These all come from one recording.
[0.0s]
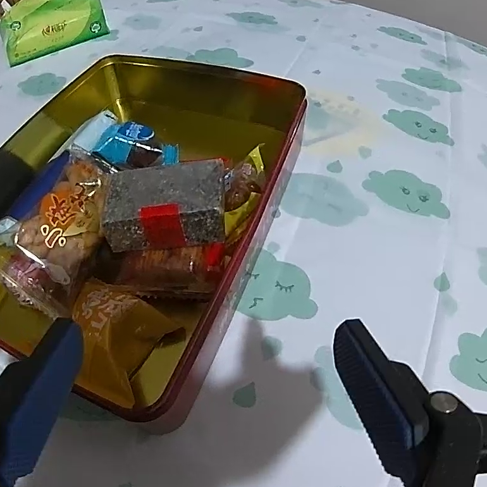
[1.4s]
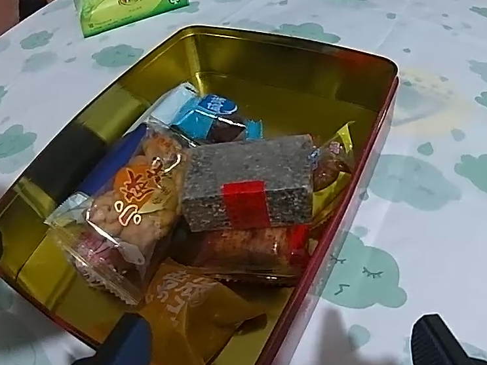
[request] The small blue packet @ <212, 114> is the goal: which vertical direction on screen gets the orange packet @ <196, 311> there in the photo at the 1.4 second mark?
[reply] Up
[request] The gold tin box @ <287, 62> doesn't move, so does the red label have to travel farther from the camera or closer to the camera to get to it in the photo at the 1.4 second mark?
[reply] Farther
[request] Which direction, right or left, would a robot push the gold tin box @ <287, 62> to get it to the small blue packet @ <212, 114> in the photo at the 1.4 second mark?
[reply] Left
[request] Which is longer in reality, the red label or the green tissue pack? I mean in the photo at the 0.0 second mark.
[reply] The green tissue pack
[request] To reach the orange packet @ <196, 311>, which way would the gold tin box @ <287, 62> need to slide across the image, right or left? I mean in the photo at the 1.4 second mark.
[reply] Left
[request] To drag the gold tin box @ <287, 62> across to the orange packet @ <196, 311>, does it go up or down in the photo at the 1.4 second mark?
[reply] Down
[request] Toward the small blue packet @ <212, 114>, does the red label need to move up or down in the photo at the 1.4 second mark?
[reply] Up
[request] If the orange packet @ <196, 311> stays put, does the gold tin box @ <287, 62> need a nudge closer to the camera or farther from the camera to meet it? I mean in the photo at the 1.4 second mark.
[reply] Closer
